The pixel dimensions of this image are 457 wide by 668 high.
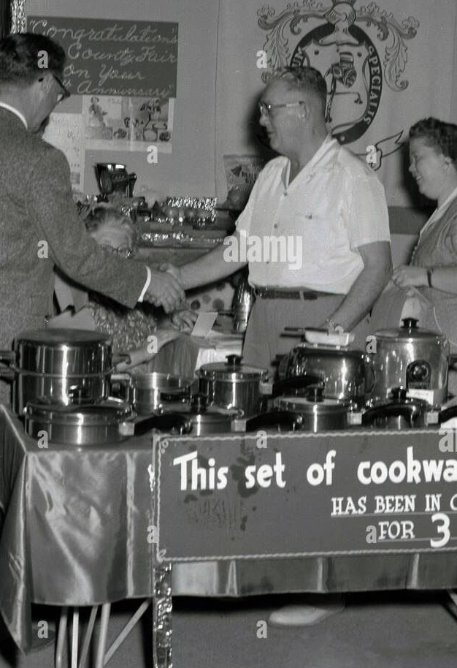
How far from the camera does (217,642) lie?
3.57m

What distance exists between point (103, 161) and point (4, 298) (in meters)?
3.18

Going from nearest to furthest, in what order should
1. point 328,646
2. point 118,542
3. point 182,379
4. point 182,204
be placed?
point 118,542 → point 182,379 → point 328,646 → point 182,204

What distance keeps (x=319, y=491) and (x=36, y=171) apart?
123cm

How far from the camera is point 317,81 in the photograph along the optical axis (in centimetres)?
370

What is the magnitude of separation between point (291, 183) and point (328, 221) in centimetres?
22

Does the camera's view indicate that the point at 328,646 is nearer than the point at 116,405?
No

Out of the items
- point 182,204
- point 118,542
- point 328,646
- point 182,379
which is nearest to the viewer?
point 118,542

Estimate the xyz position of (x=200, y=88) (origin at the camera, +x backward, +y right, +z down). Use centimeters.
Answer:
(-630, -16, -137)

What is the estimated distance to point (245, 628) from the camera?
371 cm

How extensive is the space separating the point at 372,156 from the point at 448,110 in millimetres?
518

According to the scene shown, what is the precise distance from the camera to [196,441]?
7.85ft

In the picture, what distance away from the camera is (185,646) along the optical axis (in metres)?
3.54

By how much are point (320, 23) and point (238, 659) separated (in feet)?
12.8

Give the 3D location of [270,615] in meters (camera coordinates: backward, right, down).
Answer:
(-3.80, 0.14, 0.93)

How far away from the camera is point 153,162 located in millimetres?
6226

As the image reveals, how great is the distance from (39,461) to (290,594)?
6.19ft

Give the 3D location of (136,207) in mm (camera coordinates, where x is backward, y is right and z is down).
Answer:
(-5912, -480, -655)

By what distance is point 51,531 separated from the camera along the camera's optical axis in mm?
2364

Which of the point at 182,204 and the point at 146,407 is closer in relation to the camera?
the point at 146,407

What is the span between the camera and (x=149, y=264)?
17.7 feet

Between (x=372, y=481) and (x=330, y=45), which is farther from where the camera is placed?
(x=330, y=45)

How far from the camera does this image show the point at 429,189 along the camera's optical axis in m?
4.20
